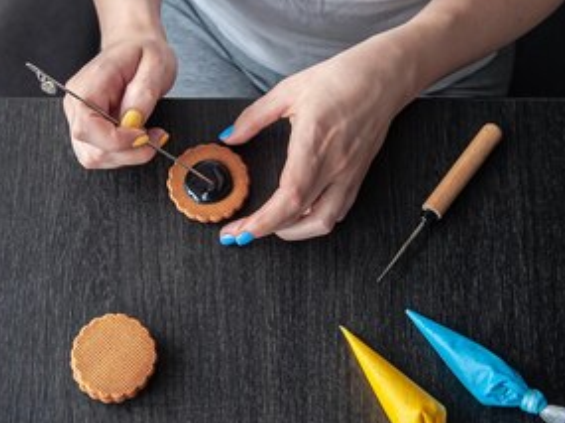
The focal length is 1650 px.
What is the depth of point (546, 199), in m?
1.251
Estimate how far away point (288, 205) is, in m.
1.208
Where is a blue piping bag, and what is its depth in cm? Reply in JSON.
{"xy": [488, 374], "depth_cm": 117.7}
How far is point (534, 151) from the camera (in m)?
1.264
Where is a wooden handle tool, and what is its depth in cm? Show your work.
Pixel: (452, 185)
Opposite edges: (377, 282), (498, 126)
Apparent span = √((498 - 377)² + (282 - 126)²) = 197 px
True span ≈ 14.9 cm
Depth = focal length × true span / apparent span = 1650 × 14.9 / 197 = 124.8 cm
